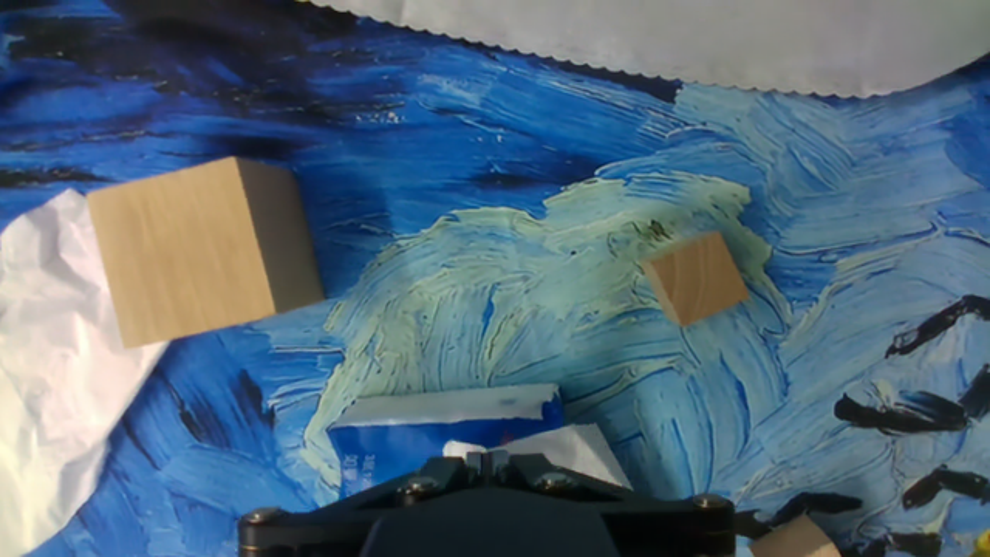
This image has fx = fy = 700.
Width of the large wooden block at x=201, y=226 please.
7.8 cm.
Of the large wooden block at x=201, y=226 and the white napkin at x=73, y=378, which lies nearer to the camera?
The large wooden block.
